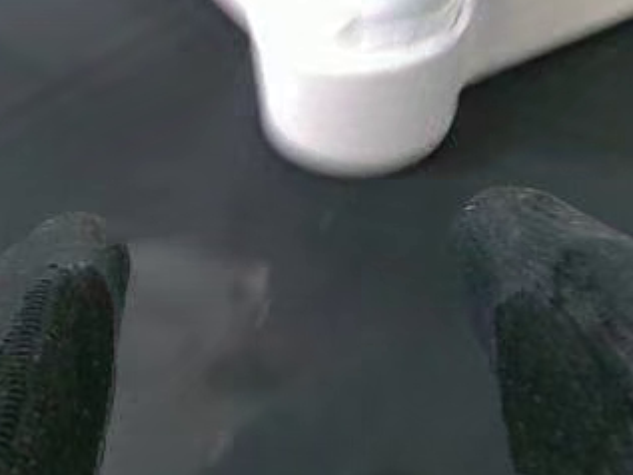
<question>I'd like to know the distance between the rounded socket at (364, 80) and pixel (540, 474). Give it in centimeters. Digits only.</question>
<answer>13.2</answer>
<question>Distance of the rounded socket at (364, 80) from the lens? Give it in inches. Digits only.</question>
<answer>7.9</answer>
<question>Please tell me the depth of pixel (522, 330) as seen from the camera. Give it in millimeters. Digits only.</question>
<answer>84</answer>
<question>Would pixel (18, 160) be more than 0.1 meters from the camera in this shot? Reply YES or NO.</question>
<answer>YES.</answer>
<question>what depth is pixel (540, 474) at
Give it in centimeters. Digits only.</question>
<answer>8.4</answer>
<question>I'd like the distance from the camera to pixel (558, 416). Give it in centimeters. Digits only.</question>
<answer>7.9</answer>
